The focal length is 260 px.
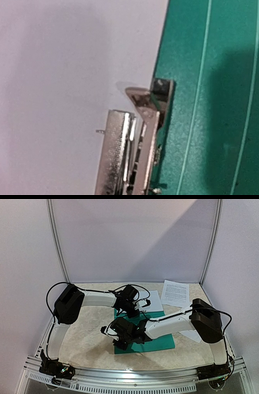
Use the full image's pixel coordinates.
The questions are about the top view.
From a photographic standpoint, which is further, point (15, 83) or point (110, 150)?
point (15, 83)

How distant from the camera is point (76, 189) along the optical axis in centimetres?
9.9

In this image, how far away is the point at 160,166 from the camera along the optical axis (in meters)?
0.09

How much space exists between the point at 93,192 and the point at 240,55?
0.242 feet

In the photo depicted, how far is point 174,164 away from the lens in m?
0.09

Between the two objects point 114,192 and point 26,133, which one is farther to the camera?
point 26,133

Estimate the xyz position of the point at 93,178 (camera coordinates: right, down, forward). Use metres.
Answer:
(-0.014, 0.031, 0.097)

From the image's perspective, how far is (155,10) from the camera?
0.312 ft

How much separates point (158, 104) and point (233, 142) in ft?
0.10

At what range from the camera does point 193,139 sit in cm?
8.8

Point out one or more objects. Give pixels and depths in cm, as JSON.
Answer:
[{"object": "metal clip", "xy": [131, 148], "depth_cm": 9.1}, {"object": "printed white sheet", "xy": [38, 55], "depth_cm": 11.1}]

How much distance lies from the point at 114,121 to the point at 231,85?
42mm

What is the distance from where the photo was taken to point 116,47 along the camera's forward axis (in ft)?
0.32

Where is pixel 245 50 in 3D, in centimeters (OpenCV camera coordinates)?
(4.0, -1.6, 8.4)

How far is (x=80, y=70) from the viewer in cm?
10.3

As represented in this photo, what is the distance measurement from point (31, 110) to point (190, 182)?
0.07 m

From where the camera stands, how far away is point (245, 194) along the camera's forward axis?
0.08 m

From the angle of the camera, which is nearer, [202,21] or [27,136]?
[202,21]
